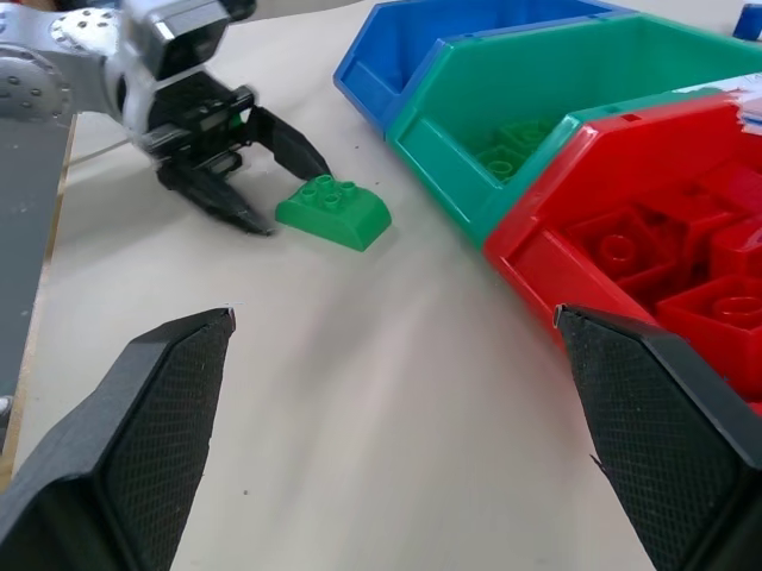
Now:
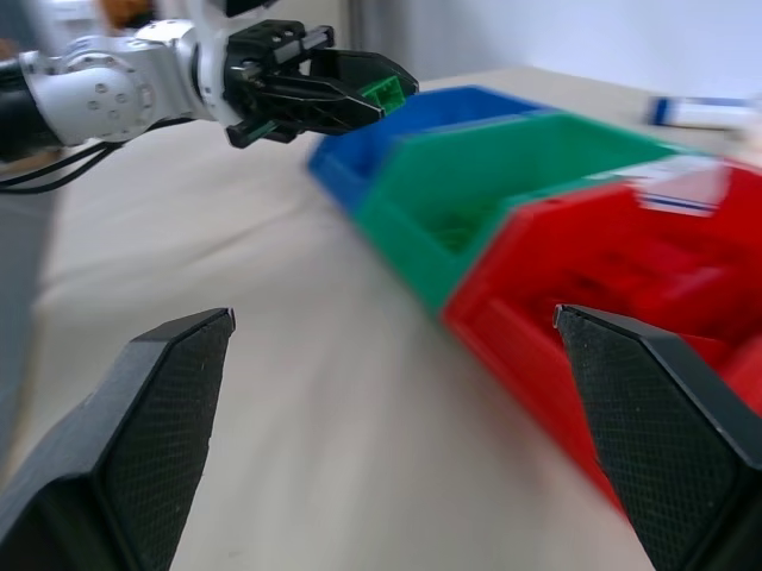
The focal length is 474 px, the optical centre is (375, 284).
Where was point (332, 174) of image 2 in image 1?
[363, 85]
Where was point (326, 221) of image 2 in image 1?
[355, 141]
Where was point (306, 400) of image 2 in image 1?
[327, 336]
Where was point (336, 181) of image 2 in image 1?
[367, 94]
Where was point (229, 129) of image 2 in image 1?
moved
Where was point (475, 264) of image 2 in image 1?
[527, 191]
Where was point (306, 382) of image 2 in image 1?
[328, 317]
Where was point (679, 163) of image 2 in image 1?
out of view
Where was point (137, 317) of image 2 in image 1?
[150, 239]
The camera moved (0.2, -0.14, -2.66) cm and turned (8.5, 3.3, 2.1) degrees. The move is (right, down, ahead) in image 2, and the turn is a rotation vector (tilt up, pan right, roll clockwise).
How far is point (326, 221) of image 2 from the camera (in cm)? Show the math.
Match in image 1: (355, 141)
Lens distortion: small
With the camera's turn undone = (355, 141) rotated by (-8.5, -3.3, -2.1) degrees = (325, 216)
Disparity in y = 216 - 221 = -5 px, too small to triangulate
Depth by eye ≈ 38.4 cm
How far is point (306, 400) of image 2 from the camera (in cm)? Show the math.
Match in image 1: (327, 336)
Lens distortion: small
With the camera's turn undone = (327, 336) rotated by (-8.5, -3.3, -2.1) degrees = (301, 412)
Disparity in y = 412 - 400 = 12 px
Pixels from centre = 412 - 284 = 128 px
Depth = (focal length * move down - pixels from centre * move ahead) / disparity = (474 * (-0.14) - 128 * (-2.66)) / 12 = (-66.36 - (-340.48)) / 12 = 274.12 / 12 = 22.8 cm
